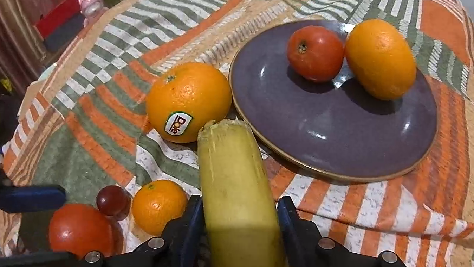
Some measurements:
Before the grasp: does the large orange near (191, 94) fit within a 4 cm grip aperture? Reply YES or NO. NO
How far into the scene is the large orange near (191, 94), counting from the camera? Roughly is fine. 13 cm
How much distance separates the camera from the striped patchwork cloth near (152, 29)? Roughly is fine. 25 cm
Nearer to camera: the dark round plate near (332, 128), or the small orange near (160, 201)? the small orange
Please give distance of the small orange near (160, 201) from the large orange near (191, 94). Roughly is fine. 7 cm
